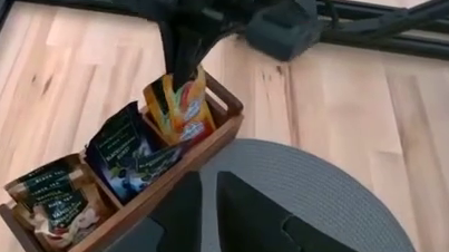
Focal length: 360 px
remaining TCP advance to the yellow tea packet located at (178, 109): 24.5 cm
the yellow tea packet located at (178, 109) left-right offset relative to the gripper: Left: 0.9 cm
